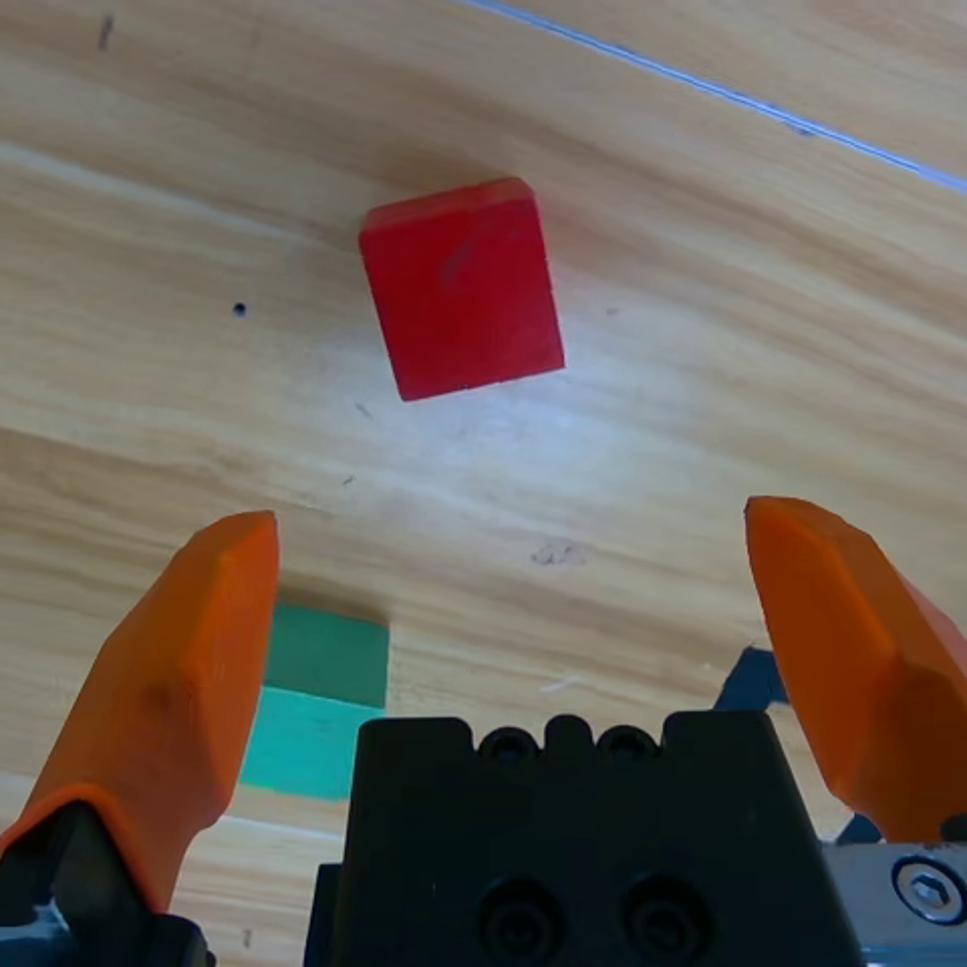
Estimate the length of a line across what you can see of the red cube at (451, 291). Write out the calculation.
Actual span ≈ 3.9 cm
Edges: (377, 309), (548, 269)
Span in the image = sqrt((548 - 377)^2 + (309 - 269)^2) = 176 px
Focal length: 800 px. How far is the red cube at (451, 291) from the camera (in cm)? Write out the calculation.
Depth = focal length * actual span / span in the image = 800 * 3.9 / 176 = 17.7 cm
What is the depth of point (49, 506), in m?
0.240
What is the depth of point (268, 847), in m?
0.311
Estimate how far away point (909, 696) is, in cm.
9.3
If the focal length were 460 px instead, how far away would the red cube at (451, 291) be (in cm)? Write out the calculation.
Depth = focal length * actual span / span in the image = 460 * 3.9 / 176 = 10.2 cm
